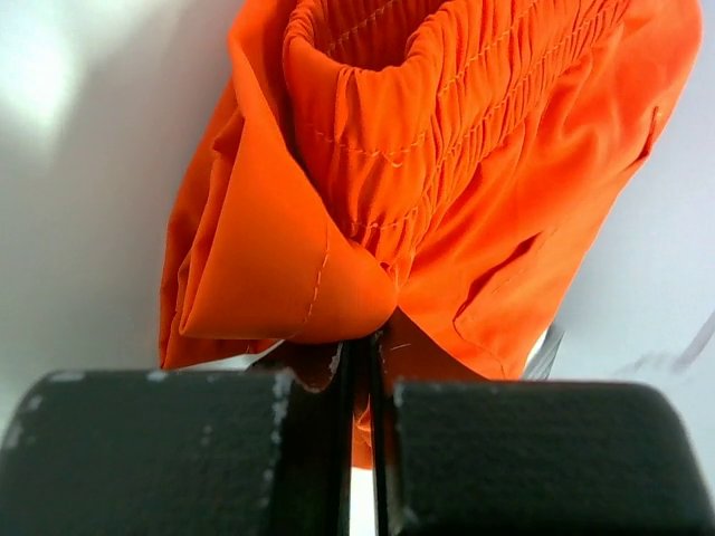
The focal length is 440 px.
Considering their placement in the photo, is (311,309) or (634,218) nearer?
(311,309)

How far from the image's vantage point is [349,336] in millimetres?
101

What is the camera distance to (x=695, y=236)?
0.39 meters

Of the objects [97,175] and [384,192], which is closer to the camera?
[97,175]

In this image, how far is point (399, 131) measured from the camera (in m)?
0.13

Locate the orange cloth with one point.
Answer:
(479, 166)

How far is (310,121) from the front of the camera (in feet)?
0.39

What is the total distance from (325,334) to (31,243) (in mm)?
62

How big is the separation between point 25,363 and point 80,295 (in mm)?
18

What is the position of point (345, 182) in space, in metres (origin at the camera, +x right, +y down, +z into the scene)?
(-0.004, -0.025, 0.125)

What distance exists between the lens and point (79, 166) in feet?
0.30

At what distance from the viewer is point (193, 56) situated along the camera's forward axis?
0.333 feet

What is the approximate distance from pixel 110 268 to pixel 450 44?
0.12 metres

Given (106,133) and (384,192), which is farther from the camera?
(384,192)

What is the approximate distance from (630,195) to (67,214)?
17.87 inches

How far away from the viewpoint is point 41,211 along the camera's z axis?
8.9cm

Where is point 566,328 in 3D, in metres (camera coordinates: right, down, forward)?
(0.237, 0.067, 0.504)

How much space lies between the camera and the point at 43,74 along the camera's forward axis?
0.270 ft
